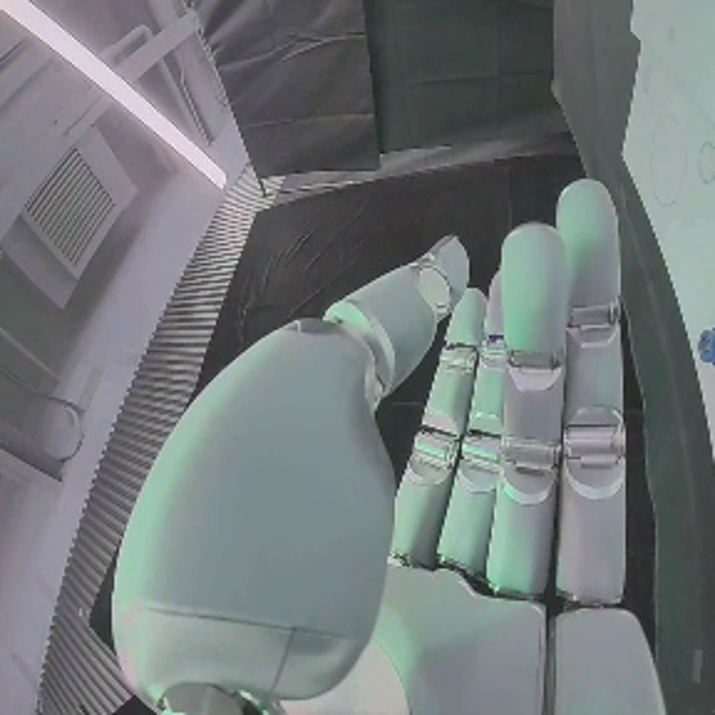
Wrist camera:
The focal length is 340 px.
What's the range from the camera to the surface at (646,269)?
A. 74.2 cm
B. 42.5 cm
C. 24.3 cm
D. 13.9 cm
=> C
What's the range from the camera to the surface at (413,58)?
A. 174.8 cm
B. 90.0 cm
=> B
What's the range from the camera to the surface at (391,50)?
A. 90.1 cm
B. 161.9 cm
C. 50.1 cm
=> A
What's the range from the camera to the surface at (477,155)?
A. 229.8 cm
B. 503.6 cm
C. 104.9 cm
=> C
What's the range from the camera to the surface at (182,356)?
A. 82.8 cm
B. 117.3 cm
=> B
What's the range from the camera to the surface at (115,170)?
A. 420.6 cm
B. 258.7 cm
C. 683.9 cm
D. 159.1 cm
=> D
